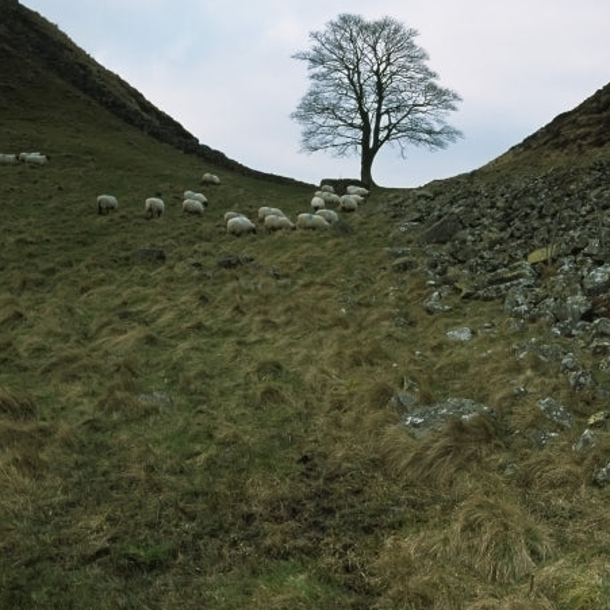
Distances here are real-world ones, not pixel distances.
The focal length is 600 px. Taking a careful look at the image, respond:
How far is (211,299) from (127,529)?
8587mm

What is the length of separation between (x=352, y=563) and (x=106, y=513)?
2.55 meters

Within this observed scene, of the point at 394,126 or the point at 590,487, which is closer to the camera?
the point at 590,487

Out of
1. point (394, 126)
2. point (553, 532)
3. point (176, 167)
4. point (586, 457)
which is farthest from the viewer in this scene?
point (394, 126)

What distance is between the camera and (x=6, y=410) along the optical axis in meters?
9.25

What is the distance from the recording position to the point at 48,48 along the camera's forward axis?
47560mm

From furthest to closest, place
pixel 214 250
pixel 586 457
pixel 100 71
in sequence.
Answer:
pixel 100 71, pixel 214 250, pixel 586 457

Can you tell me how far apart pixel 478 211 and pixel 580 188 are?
10.7 feet

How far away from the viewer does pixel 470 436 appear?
743cm

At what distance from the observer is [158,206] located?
23.8 m

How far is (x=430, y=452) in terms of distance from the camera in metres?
7.17

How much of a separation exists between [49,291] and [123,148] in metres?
23.0

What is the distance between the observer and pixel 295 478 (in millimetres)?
7286

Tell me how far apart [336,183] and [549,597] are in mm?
38108

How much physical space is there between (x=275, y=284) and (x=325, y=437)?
25.7ft

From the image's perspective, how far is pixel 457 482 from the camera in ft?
22.2

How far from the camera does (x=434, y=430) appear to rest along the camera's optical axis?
7.64 meters

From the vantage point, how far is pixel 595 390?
8.14 metres

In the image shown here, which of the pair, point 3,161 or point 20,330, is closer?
point 20,330

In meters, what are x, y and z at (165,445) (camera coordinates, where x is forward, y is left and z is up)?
(8.25, 1.68, -1.66)

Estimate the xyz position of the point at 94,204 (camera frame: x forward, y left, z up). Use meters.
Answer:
(24.35, 8.14, 4.09)

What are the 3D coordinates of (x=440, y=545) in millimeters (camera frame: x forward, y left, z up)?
(5548, -1196, -2005)
